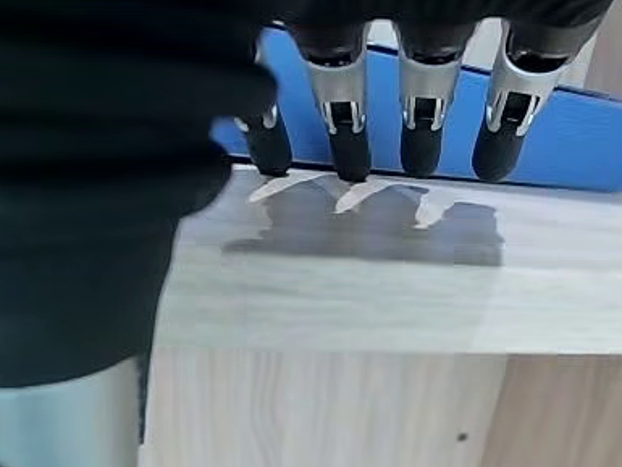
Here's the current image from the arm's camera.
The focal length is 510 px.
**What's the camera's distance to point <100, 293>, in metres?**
0.061 metres

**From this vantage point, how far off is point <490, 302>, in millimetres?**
128 millimetres

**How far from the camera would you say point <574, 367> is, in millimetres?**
374 millimetres

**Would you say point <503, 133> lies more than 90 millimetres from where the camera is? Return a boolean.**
True

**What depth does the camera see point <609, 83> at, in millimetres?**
402 millimetres

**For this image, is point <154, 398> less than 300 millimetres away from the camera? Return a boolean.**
False

